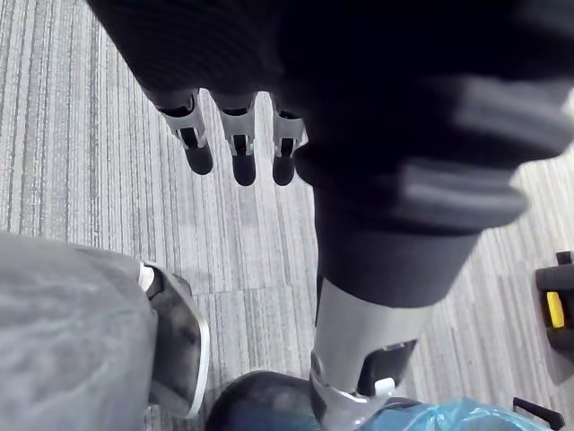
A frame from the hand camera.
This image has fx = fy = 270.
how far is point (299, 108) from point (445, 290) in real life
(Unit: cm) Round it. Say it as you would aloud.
six centimetres
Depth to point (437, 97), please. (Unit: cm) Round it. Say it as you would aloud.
four centimetres
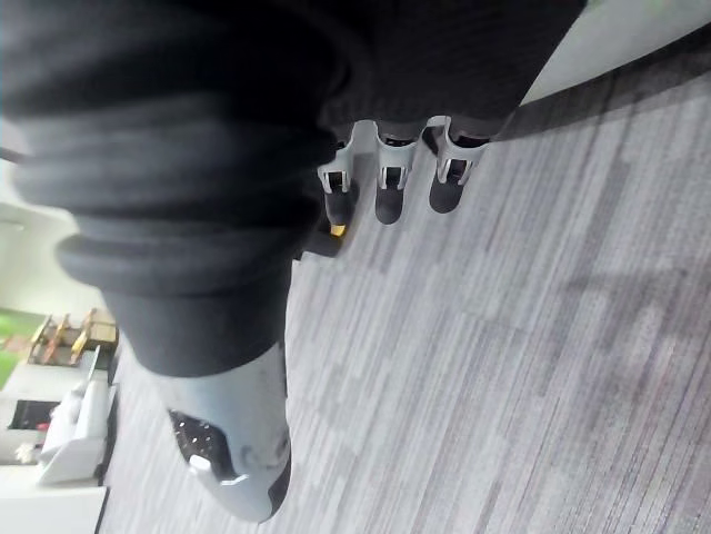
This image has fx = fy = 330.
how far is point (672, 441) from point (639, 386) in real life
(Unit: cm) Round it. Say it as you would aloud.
seven centimetres
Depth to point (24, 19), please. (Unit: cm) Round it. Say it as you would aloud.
three centimetres
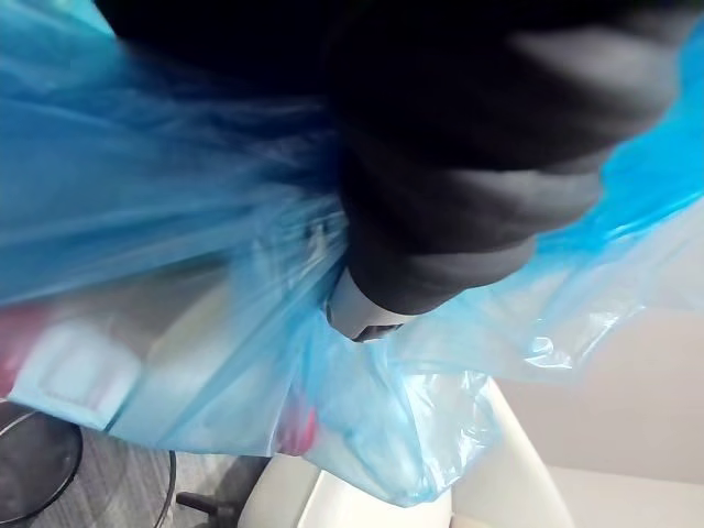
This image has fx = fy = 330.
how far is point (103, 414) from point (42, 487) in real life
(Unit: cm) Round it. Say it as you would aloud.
sixty-four centimetres
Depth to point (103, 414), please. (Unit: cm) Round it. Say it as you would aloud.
eleven centimetres
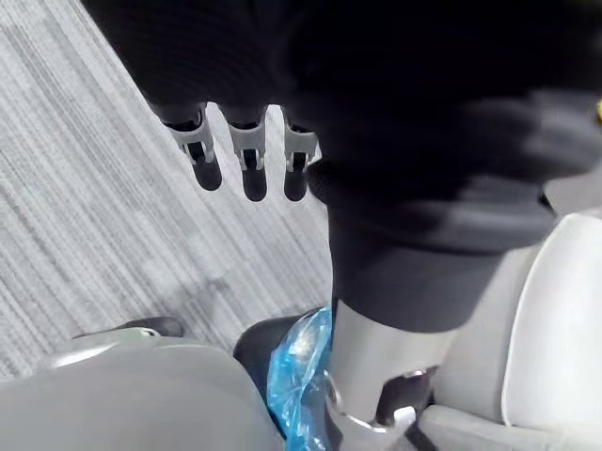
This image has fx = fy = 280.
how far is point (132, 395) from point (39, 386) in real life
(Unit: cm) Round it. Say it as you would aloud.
six centimetres
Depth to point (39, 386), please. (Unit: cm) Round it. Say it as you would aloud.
twenty centimetres
